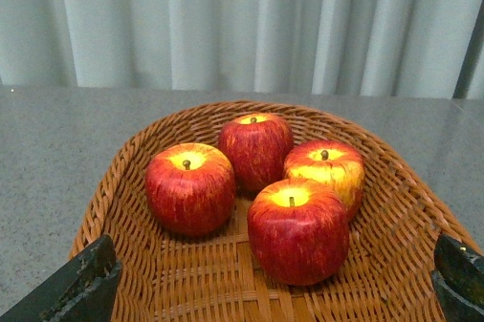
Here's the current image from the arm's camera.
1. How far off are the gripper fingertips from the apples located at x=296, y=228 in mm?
145 millimetres
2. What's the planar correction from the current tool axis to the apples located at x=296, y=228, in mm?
right 30 millimetres, down 89 millimetres
